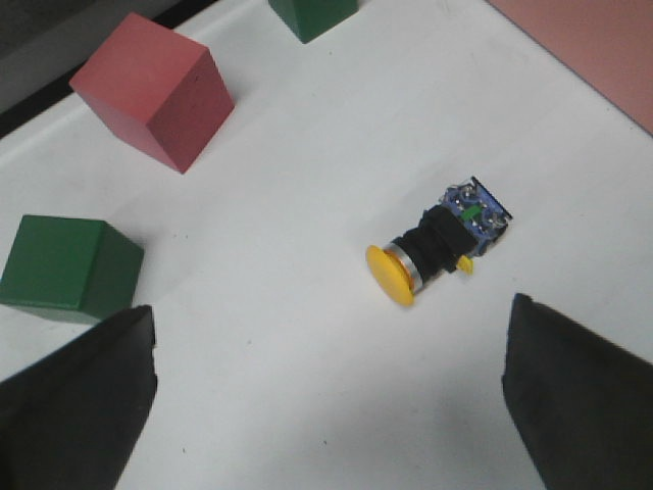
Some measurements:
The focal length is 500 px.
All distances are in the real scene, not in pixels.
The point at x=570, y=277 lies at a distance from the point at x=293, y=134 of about 19 cm.
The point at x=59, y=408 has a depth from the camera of 7 cm.
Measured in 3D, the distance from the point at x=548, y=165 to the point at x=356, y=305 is 14 cm.
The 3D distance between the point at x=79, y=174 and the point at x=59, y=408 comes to 30 cm.
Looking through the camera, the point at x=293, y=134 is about 33 cm away.
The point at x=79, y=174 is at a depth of 33 cm.
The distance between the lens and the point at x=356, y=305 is 28 cm.
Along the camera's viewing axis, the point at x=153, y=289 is 30 cm out.
